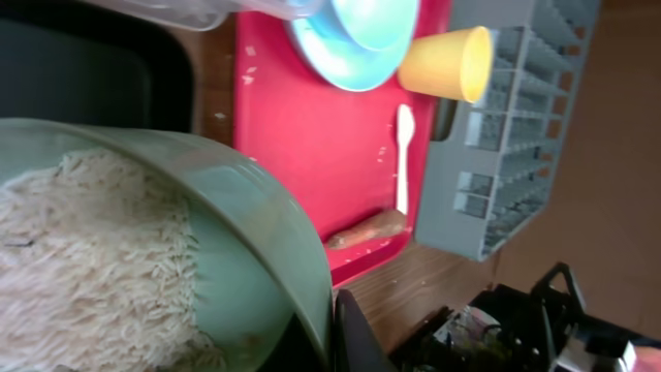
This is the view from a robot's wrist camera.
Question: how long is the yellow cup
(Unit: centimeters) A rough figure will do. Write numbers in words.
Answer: Ten centimetres

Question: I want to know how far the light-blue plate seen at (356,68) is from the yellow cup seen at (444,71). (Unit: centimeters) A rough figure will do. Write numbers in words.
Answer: Nine centimetres

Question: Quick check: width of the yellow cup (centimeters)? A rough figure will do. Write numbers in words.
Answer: Six centimetres

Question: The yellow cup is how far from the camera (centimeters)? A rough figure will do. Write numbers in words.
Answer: Thirty-four centimetres

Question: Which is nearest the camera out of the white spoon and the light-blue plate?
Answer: The light-blue plate

